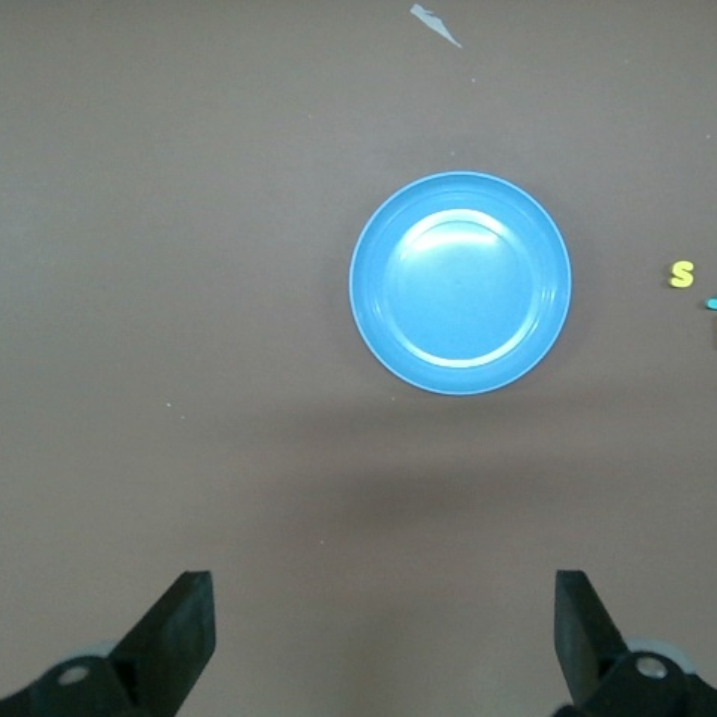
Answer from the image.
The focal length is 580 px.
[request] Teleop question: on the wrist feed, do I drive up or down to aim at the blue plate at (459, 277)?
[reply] Up.
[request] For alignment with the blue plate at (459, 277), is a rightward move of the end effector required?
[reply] Yep.
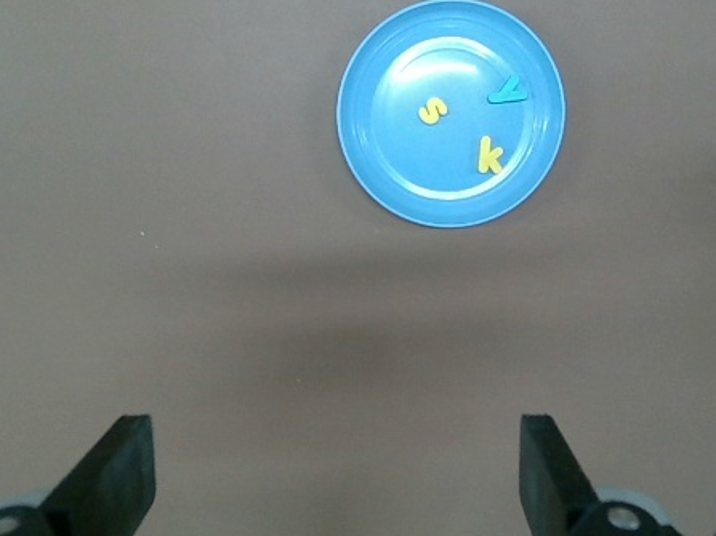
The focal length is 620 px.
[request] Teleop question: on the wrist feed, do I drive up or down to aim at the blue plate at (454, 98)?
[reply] Up.
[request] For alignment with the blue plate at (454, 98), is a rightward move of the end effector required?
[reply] Yep.
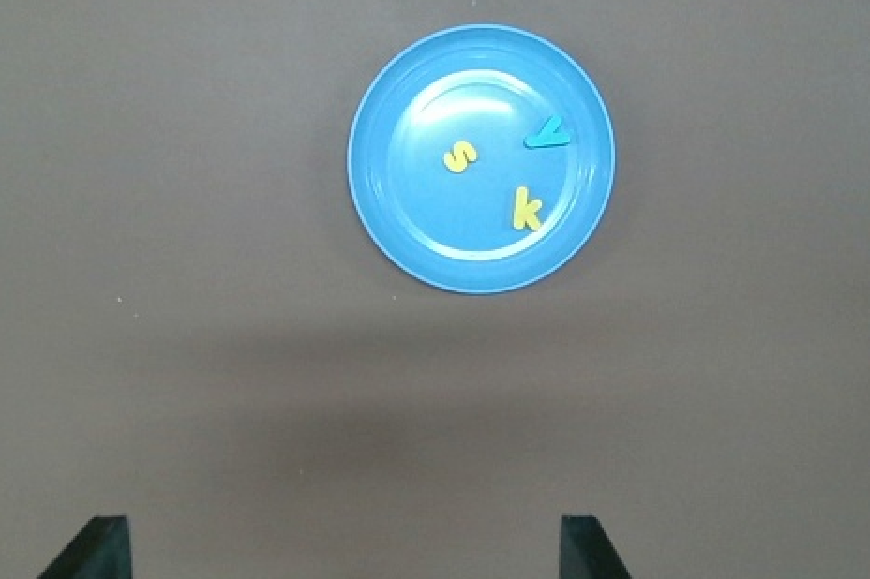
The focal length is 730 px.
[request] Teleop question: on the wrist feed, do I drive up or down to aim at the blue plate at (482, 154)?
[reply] Up.
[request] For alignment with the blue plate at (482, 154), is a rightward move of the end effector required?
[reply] Yep.
